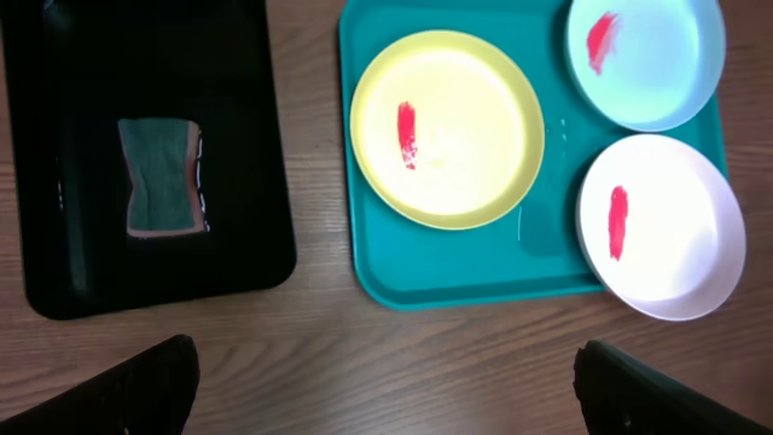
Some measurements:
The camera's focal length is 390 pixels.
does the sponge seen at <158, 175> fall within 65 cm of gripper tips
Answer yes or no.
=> yes
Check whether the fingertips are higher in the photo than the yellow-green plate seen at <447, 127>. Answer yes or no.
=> No.
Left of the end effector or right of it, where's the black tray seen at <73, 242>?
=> Looks like left.
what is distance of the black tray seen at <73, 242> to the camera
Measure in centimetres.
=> Roughly 31.0 cm.
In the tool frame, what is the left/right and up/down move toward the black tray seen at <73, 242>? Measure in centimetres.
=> Move 25.2 cm left and 8.1 cm down.
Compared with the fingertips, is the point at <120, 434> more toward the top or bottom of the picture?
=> The point at <120, 434> is nearer the bottom of the picture than the fingertips.
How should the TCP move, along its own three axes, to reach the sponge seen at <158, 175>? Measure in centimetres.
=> Go 17.8 cm left, 3.1 cm down and 21.5 cm forward.
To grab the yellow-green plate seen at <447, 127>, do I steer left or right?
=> right
